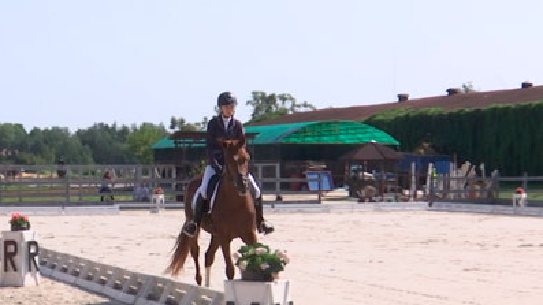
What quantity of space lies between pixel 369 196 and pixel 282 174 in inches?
417

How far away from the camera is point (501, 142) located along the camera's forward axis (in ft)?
178

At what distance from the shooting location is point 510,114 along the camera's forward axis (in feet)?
176

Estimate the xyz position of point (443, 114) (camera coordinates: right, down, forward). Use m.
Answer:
(8.14, -1.81, 57.30)

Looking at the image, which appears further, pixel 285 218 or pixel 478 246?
pixel 285 218

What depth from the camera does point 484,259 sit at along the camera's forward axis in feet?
62.6

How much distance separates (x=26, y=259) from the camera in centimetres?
1529

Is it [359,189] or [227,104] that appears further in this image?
[359,189]

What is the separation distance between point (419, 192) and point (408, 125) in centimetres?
1150

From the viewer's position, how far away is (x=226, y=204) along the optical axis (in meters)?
12.3

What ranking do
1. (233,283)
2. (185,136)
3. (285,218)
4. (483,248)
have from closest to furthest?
1. (233,283)
2. (483,248)
3. (285,218)
4. (185,136)

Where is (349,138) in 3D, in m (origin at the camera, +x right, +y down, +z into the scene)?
(3.54, -0.62, 54.91)

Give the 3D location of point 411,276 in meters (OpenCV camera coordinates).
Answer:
(1.83, 1.63, 15.87)

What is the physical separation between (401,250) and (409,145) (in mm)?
38433

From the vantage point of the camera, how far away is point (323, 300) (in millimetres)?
12914

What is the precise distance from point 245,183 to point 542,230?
17.3m

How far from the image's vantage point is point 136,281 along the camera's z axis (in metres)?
13.9

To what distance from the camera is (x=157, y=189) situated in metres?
39.6

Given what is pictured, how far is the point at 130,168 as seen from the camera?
148ft

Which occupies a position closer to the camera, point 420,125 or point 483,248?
point 483,248

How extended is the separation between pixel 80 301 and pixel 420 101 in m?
54.8

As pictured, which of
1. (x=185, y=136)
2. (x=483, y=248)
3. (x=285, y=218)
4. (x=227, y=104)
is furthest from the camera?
(x=185, y=136)

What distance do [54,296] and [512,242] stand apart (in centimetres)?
1165
